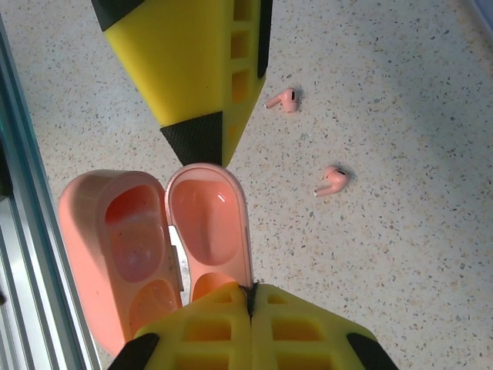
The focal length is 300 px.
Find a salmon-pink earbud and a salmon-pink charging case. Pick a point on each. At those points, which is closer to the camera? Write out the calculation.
Salmon-pink earbud: pixel (288, 98), depth ≈ 27.8 cm
Salmon-pink charging case: pixel (115, 221), depth ≈ 7.6 cm
Comparison: 7.6 < 27.8
Closer to the camera: salmon-pink charging case
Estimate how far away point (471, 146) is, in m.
0.246
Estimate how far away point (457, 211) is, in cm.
24.2
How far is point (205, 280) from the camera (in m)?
0.085
